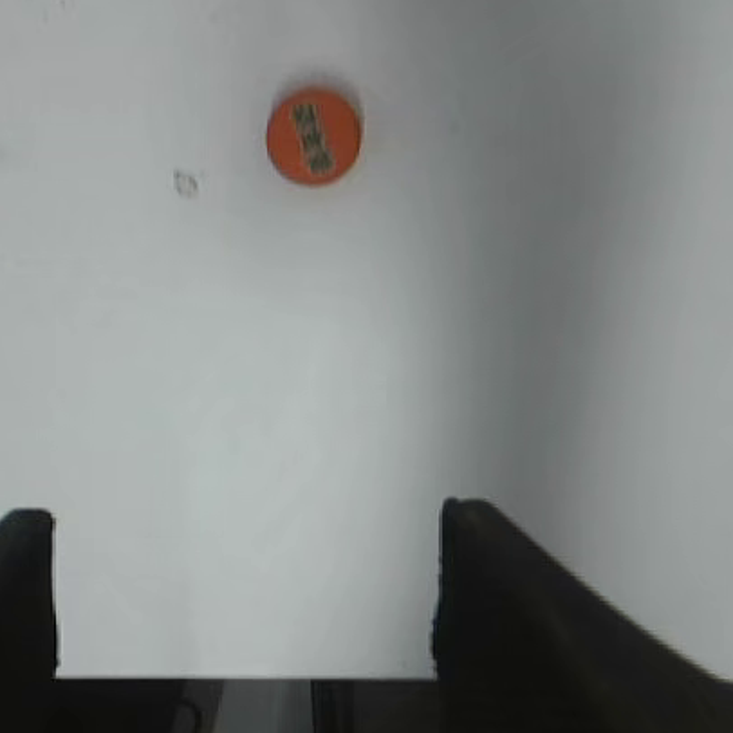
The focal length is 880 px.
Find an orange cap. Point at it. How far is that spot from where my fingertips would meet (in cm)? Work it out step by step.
Where the fingertips would meet: at (248, 575), depth ≈ 12.1 cm
Orange cap: at (315, 125), depth ≈ 26.0 cm
Ahead = object depth - fingertip depth = 26.0 - 12.1 = 13.9 cm
Right of the fingertips ≈ 1.8 cm
Down from the fingertips ≈ -10.3 cm
Distance = sqrt(ahead^2 + right^2 + down^2) = sqrt(13.9^2 + 1.8^2 + (-10.3)^2) = 17.4 cm
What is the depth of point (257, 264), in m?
0.285
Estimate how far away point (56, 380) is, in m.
0.304
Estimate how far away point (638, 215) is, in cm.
26.8
